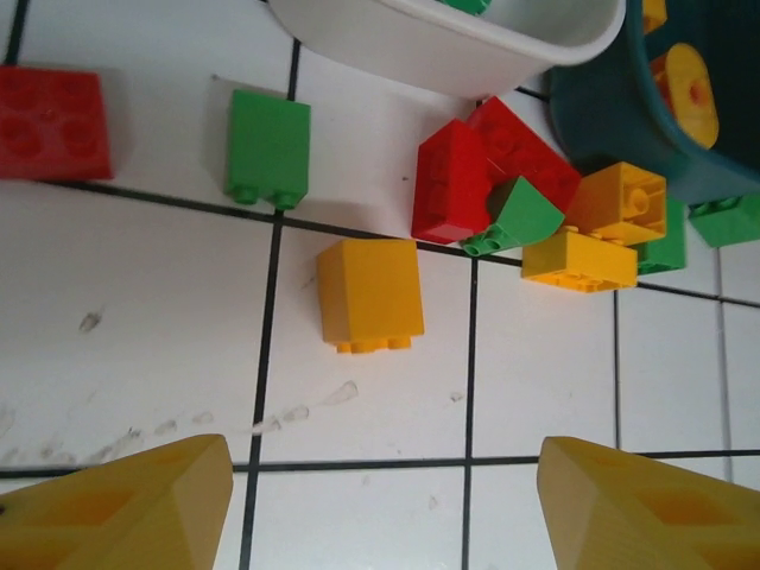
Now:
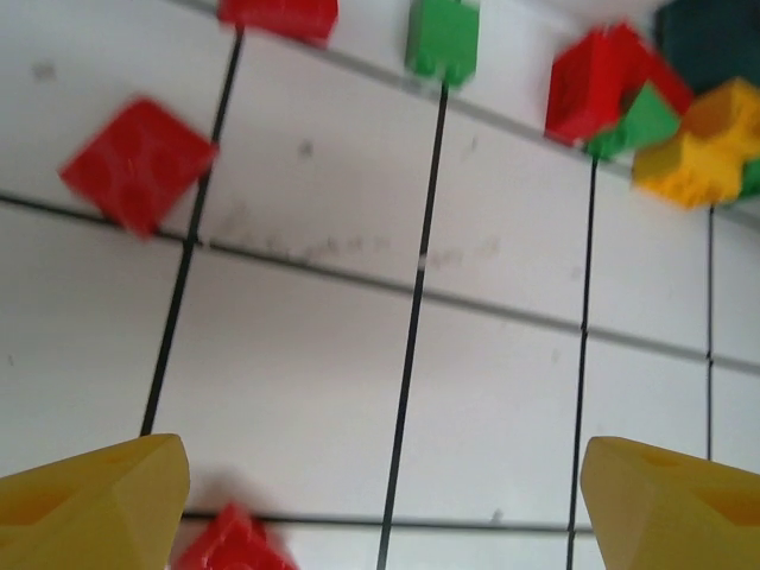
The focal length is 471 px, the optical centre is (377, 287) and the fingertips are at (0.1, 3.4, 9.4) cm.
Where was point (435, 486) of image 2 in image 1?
out of view
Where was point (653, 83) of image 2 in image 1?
[526, 180]
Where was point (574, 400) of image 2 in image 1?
[457, 551]
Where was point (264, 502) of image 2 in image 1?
out of view
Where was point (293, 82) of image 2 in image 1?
[69, 240]
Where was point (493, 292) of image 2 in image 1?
[349, 445]
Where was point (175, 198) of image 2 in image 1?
out of view
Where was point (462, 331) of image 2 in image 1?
[312, 501]
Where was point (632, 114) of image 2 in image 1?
[502, 219]
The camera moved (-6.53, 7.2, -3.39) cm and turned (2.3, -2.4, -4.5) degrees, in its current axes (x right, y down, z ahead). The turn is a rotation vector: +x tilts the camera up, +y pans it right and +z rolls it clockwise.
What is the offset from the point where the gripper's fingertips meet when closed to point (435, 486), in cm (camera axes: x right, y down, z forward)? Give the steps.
Same point in image 1: out of view, so can't triangulate
Estimated depth: about 20.7 cm
Right of the camera = (x - centre x) * depth / focal length = (435 - 377) * 20.7 / 471 = 2.5 cm
Down from the camera = (y - centre y) * depth / focal length = (486 - 287) * 20.7 / 471 = 8.7 cm
From the fingertips = (right, down, depth) - fingertips = (2.5, 8.7, 20.7) - (0.1, 3.4, 9.4) = (2.4, 5.3, 11.3) cm
Is that point where the fingertips would close? no
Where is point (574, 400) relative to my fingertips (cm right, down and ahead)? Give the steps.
Same point in image 1: (457, 551)
Lens distortion: small
Corrected for the turn = (457, 551) rotated by (-2.3, 2.4, 4.5) degrees = (457, 585)
Disparity in y = 585 - 400 = 185 px
Pixels from centre = 585 - 287 = 298 px
Depth = (focal length * move down - pixels from centre * move ahead) / disparity = (471 * 7.2 - 298 * (-3.39)) / 185 = (3391.2 - (-1010.22)) / 185 = 4401.42 / 185 = 23.8 cm
Right of the camera = (x - centre x) * depth / focal length = (574 - 377) * 23.8 / 471 = 10.0 cm
Down from the camera = (y - centre y) * depth / focal length = (400 - 287) * 23.8 / 471 = 5.7 cm
From the fingertips = (right, down, depth) - fingertips = (10.0, 5.7, 23.8) - (0.1, 3.4, 9.4) = (9.9, 2.3, 14.4) cm
Is that point where the fingertips would close? no
